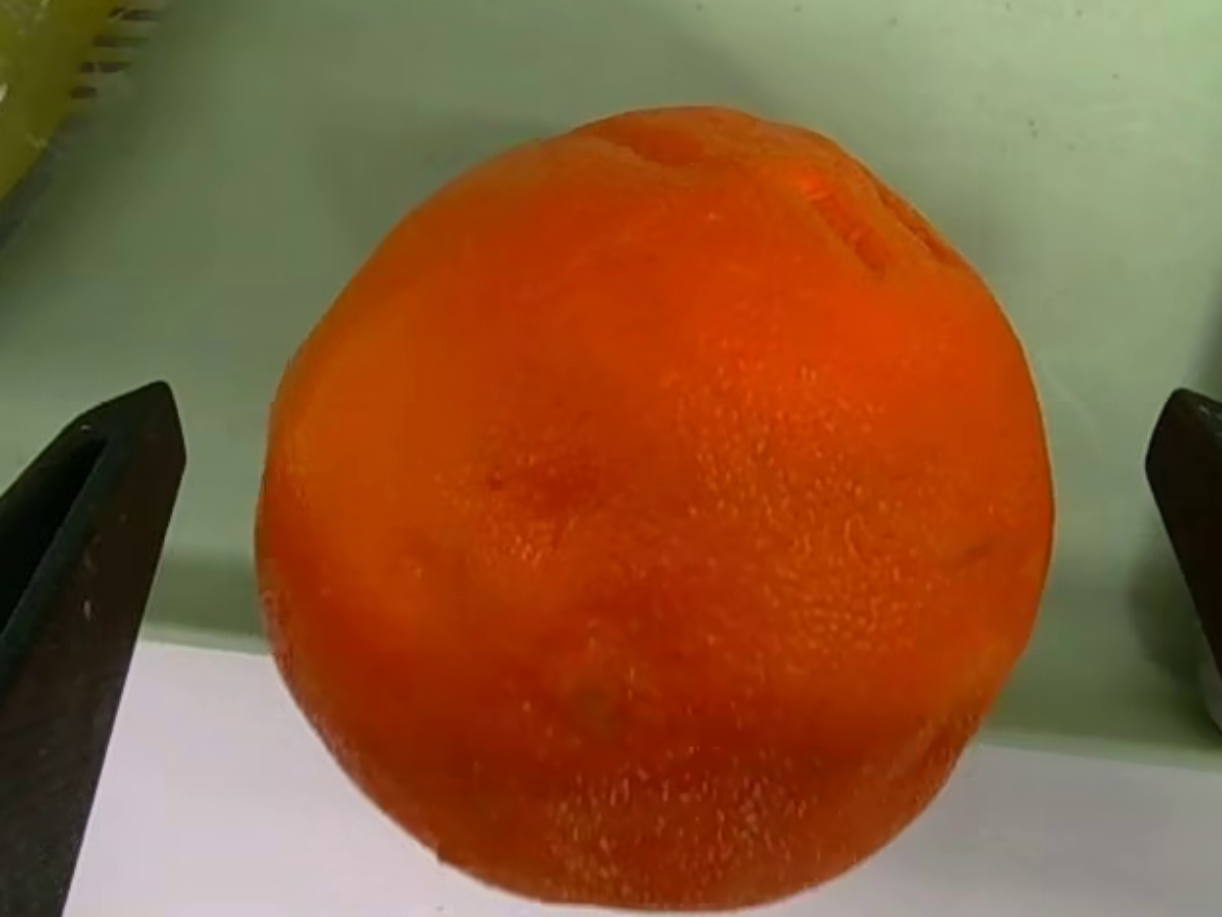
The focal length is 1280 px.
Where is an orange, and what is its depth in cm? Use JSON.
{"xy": [658, 516], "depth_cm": 9.4}
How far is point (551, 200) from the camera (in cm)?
10.0
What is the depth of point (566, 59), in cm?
15.1
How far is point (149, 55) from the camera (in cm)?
15.4
